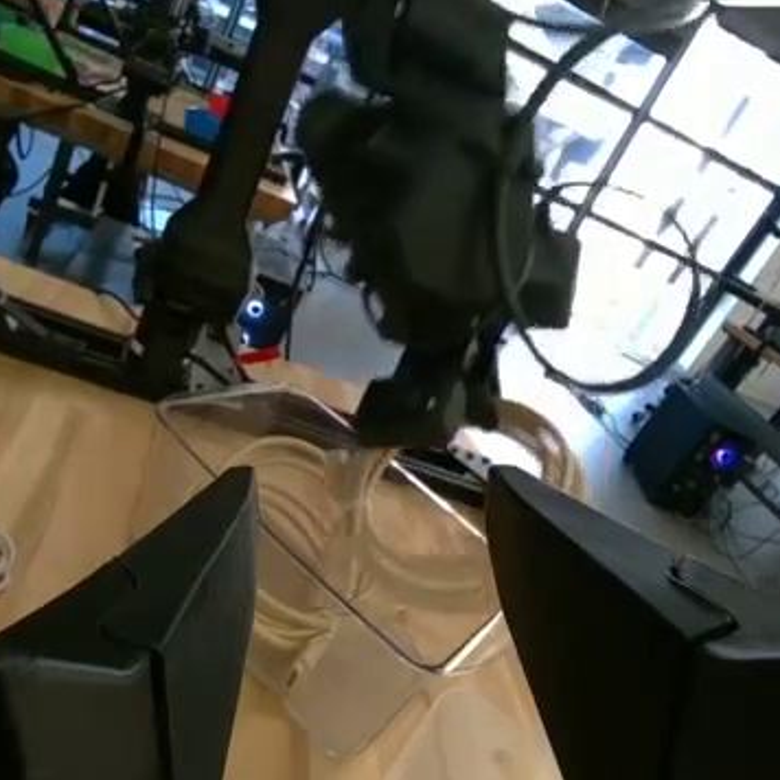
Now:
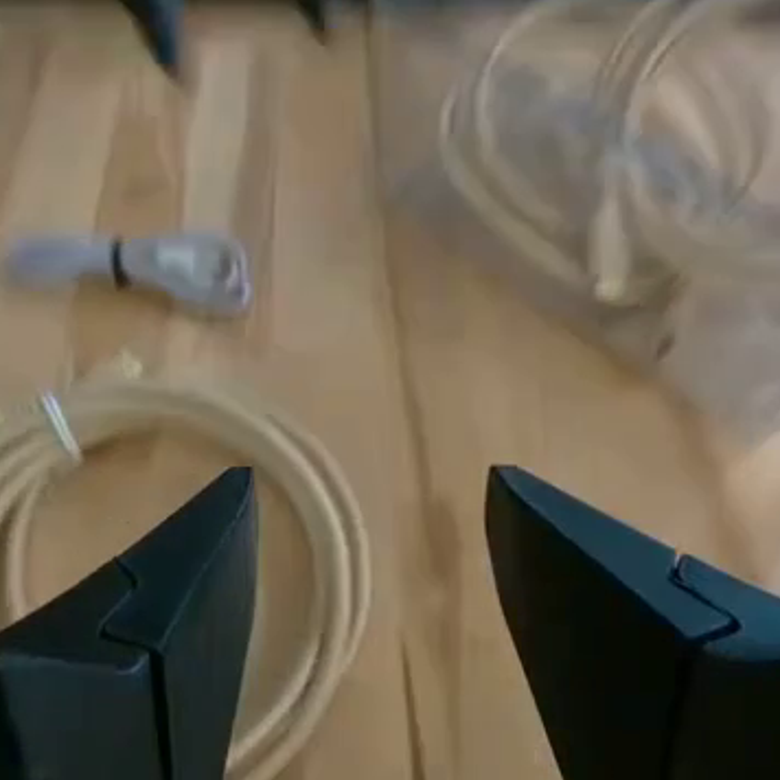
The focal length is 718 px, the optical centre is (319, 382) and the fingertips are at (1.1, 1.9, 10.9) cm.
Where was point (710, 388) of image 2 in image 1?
[314, 720]
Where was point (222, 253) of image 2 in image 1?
out of view
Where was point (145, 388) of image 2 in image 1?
out of view
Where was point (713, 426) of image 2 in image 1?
[312, 750]
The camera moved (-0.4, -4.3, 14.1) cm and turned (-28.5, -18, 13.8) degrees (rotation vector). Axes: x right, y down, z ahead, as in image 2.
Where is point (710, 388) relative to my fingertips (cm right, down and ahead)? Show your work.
Same point in image 1: (314, 720)
Lens distortion: small
Corrected for the turn = (314, 720) rotated by (28.5, 18, -13.8) degrees = (576, 314)
Shift in x = 576 − 710 = -134 px
Pixels from centre = 576 − 319 = 257 px
Depth = (focal length × move right − pixels from centre × move ahead) / shift = (718 × (-0.4) − 257 × 14.1) / (-134) = (-287.2 − 3623.7) / (-134) = -3910.9 / (-134) = 29.2 cm
Right of the camera ≈ 16.1 cm
Down from the camera ≈ 0.3 cm
Offset = (right, down, depth) − fingertips = (16.1, 0.3, 29.2) − (1.1, 1.9, 10.9) = (15.0, -1.6, 18.3) cm
Is that point where the fingertips would close? no
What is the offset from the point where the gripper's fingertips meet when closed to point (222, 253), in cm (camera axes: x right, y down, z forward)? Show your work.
Same point in image 1: out of view, so can't triangulate
Depth ≈ 31.6 cm
Right of the camera = (x − centre x) × depth / focal length = (222 − 319) × 31.6 / 718 = -4.3 cm
Down from the camera = (y − centre y) × depth / focal length = (253 − 382) × 31.6 / 718 = -5.7 cm
Offset = (right, down, depth) − fingertips = (-4.3, -5.7, 31.6) − (1.1, 1.9, 10.9) = (-5.4, -7.6, 20.7) cm
Is that point where the fingertips would close? no
